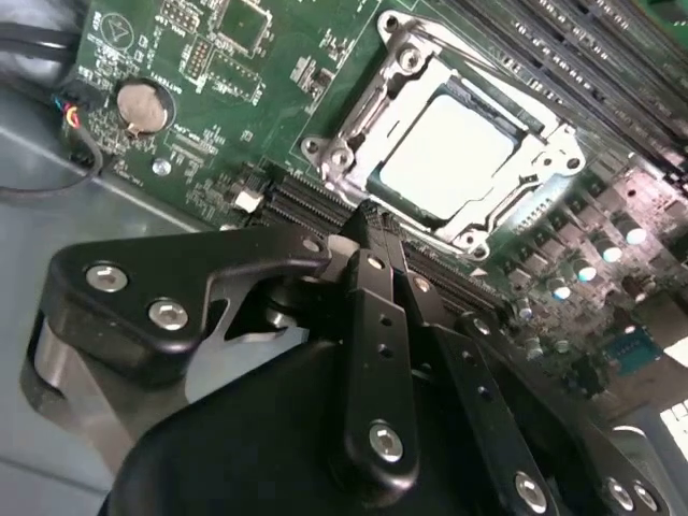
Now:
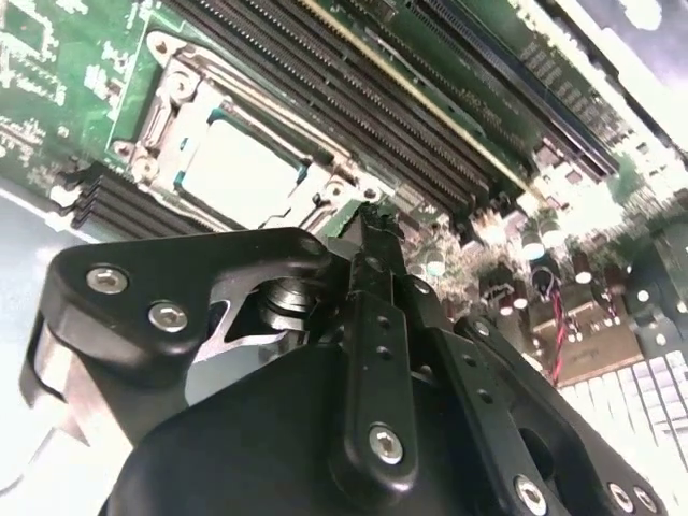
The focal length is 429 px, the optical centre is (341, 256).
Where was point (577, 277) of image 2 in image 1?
out of view
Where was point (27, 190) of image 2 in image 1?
[181, 211]
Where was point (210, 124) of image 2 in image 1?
[430, 101]
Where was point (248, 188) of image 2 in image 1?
[453, 170]
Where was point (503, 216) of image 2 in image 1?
out of view
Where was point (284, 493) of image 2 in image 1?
on the gripper
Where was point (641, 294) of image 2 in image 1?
out of view
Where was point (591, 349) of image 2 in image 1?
out of view
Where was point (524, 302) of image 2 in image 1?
out of view
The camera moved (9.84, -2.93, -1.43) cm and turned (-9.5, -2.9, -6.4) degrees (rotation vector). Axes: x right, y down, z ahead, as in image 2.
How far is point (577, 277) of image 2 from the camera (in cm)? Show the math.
Same point in image 1: out of view, so can't triangulate
Estimated depth ≈ 17.5 cm
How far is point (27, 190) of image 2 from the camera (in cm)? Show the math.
Same point in image 1: (181, 211)
Lens distortion: small
Without the rotation = (181, 211) rotated by (9.5, 2.9, 6.4) degrees = (210, 122)
Parallax in x = 210 - 27 = 183 px
Pixels from centre = 210 - 341 = -131 px
Depth = (focal length × move right - pixels from centre × move ahead) / parallax = (429 × 9.84 - (-131) × (-1.43)) / 183 = (4221.36 - 187.33) / 183 = 4034.03 / 183 = 22.0 cm
